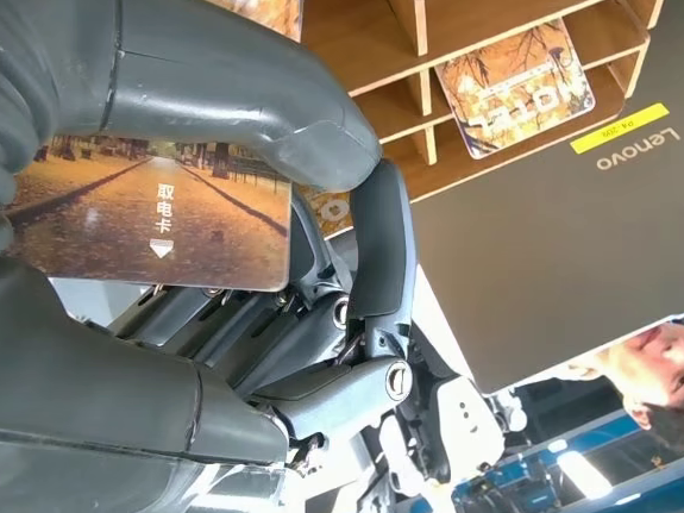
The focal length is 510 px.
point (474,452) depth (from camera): 196.0 centimeters
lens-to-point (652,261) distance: 32.5 centimeters
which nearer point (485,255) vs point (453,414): point (485,255)
